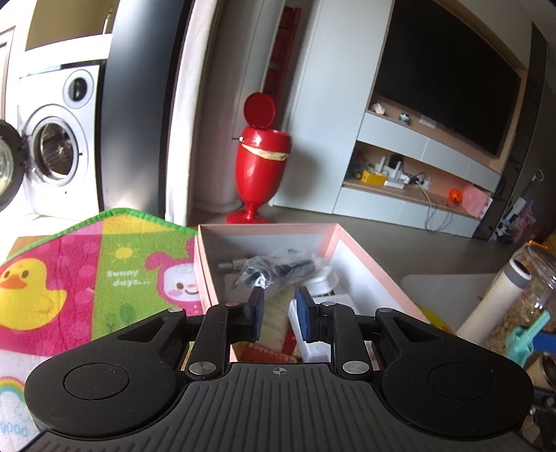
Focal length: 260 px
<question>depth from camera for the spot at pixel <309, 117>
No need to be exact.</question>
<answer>Roughly 147 cm.</answer>
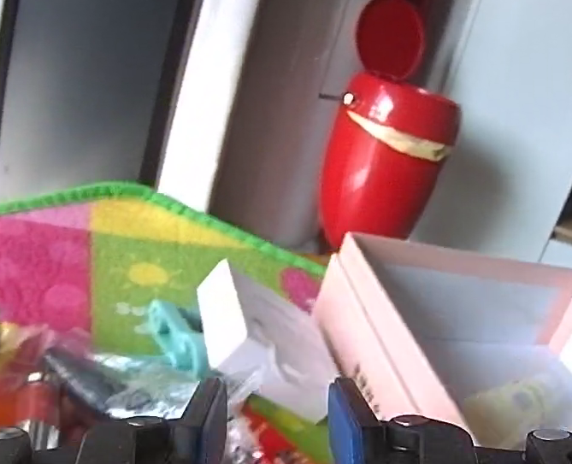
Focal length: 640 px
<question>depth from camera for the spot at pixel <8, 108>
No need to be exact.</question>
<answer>Roughly 120 cm.</answer>
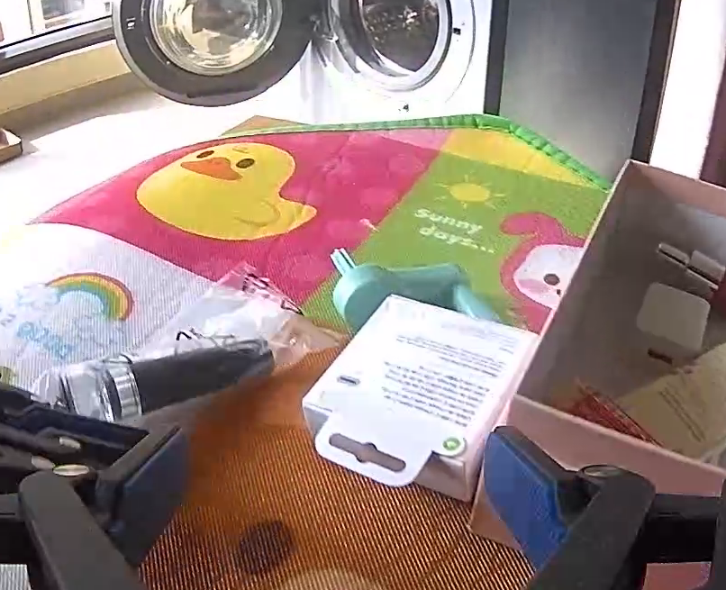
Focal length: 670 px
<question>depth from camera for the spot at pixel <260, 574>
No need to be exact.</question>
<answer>Roughly 22 cm.</answer>
